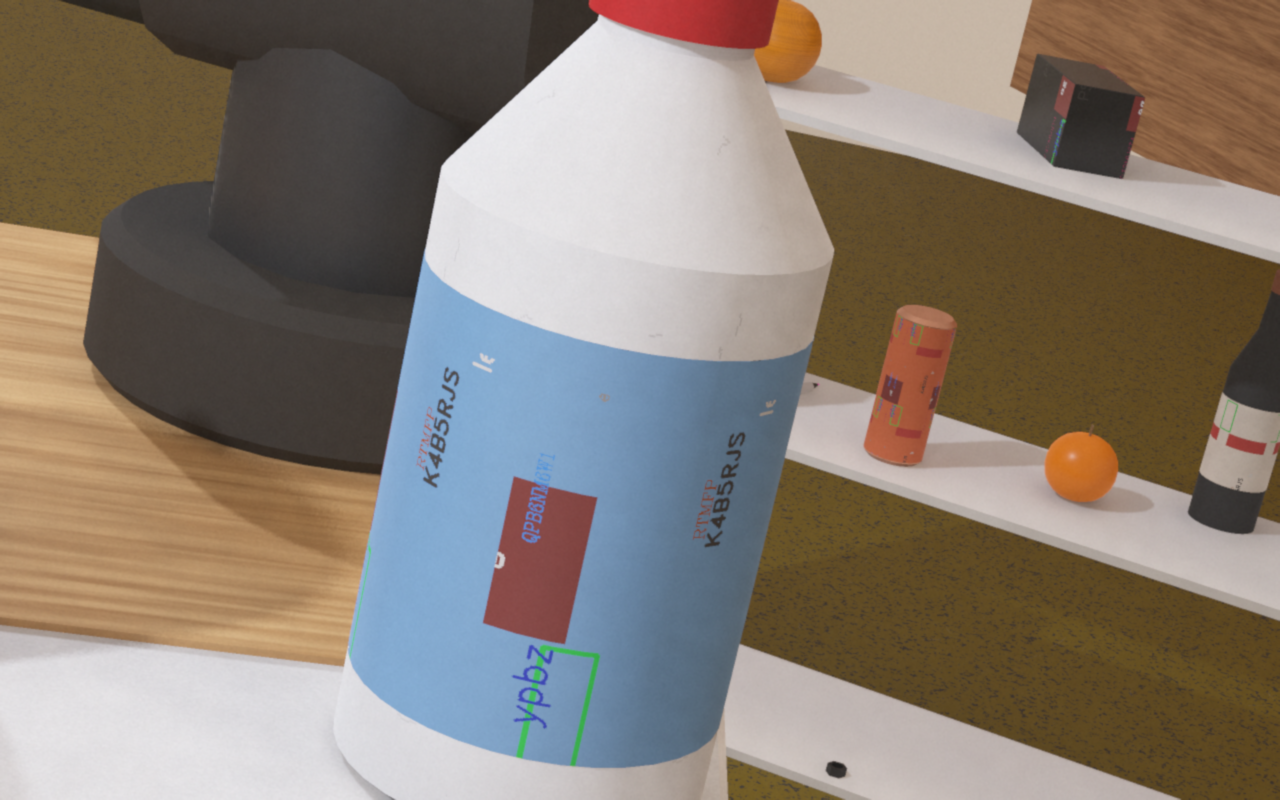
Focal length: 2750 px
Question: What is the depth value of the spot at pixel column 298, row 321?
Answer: Somewhere near 588mm.

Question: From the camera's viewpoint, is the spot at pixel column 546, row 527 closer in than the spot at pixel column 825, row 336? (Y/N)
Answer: Y

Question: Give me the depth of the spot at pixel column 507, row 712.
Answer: Approximately 449mm.

